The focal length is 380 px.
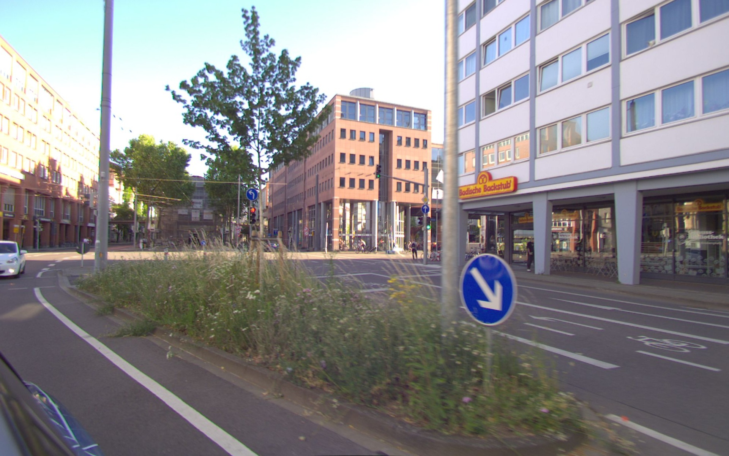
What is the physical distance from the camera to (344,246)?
50.1 metres

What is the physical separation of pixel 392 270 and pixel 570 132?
1031cm

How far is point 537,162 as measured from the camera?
682 inches

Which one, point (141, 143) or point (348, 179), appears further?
point (141, 143)

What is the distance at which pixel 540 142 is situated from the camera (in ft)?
57.1

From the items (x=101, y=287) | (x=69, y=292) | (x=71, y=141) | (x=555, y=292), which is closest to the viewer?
(x=101, y=287)

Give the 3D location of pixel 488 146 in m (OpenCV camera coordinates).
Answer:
(7.05, -4.26, 20.63)

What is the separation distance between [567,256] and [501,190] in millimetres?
4516

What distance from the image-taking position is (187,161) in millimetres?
56622

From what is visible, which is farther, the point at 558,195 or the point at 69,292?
the point at 558,195

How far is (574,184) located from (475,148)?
21.6ft

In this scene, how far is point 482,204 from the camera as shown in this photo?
70.1 feet

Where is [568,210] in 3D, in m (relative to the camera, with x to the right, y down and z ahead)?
(10.86, -0.81, 19.65)

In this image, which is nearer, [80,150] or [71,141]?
[71,141]

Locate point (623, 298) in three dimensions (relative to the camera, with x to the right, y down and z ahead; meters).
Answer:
(7.43, 1.95, 10.64)

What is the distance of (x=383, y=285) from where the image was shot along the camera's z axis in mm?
12755

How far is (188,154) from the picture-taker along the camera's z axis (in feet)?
199

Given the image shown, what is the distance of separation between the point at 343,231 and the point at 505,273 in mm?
40728

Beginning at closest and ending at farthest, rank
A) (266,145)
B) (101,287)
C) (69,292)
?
1. (266,145)
2. (101,287)
3. (69,292)

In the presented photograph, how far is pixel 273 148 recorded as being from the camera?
743 centimetres

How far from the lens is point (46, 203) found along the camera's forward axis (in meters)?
54.5

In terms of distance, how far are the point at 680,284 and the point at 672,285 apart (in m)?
0.94

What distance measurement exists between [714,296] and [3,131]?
5901cm
